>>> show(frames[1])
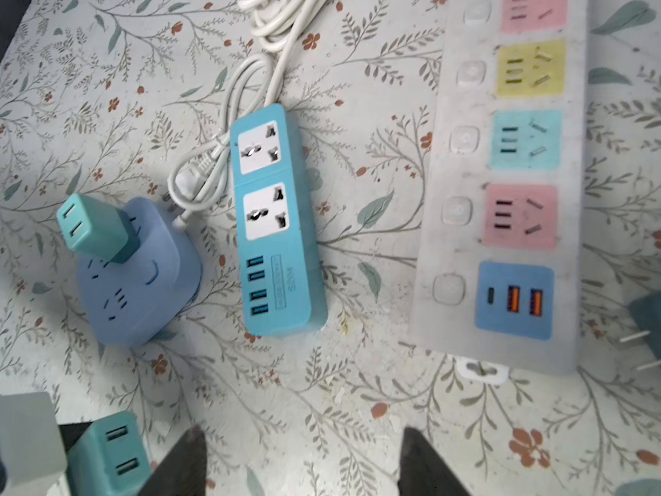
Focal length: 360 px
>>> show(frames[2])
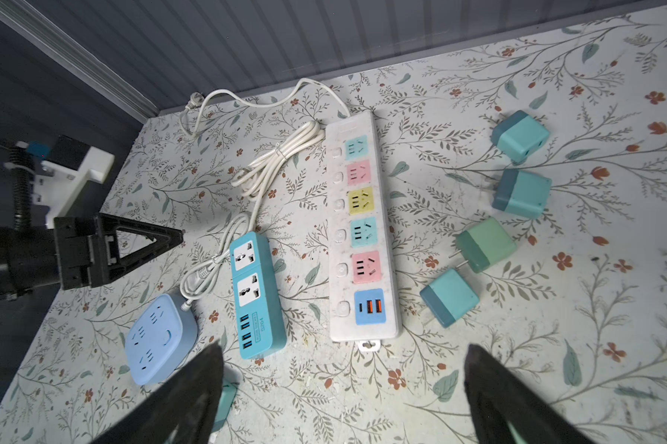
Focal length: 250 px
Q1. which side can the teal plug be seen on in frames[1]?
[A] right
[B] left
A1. B

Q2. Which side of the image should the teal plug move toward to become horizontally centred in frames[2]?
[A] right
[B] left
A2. B

